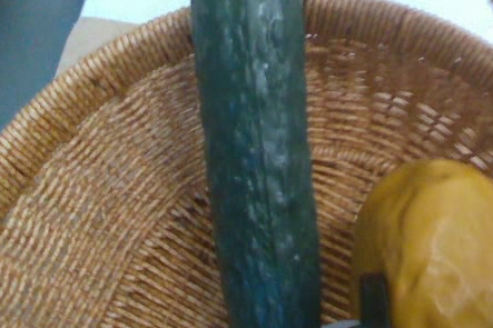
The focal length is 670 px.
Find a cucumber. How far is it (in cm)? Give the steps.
Location: (246, 0)
Endpoints: (206, 147), (307, 140)
Size in pixels = √((307 - 206)² + (147 - 140)²) = 101 px
True size ≈ 3.6 cm
Distance from the camera = focal length · true size / size in pixels = 670 · 3.6 / 101 = 23.9 cm
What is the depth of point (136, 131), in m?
0.303
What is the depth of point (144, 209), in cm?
31.7
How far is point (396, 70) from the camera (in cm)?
28.8
